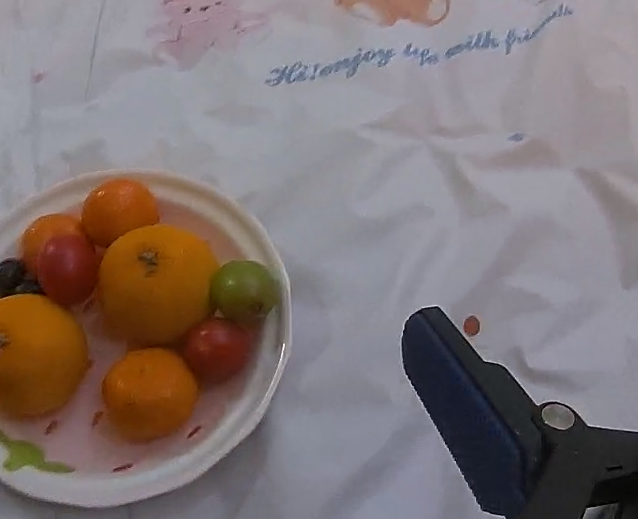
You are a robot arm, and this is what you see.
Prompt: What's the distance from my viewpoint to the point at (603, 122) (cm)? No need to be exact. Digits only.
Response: 31

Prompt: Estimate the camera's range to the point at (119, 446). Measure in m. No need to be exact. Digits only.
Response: 0.22

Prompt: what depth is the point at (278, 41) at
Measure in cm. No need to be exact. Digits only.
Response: 37

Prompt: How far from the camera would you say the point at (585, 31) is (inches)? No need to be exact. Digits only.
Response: 13

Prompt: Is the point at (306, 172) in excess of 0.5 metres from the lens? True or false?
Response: false

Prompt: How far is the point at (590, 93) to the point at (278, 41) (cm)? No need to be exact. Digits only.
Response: 25

